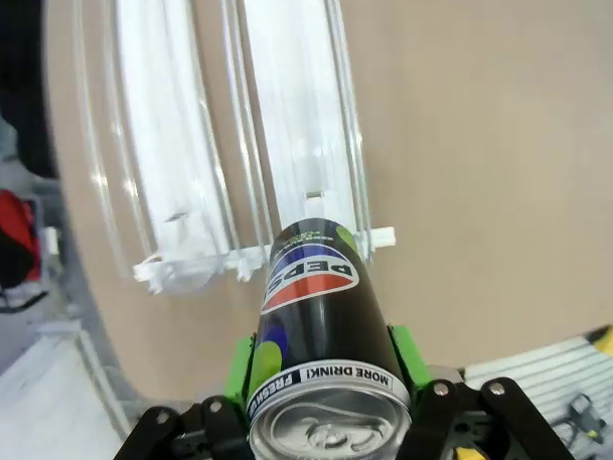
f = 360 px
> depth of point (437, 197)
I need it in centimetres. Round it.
32
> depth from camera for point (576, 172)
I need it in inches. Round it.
12
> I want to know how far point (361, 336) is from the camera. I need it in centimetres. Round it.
11
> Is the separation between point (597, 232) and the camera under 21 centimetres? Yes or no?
No.
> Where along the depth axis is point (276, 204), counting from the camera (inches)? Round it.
12
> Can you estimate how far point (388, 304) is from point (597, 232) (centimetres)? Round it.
26
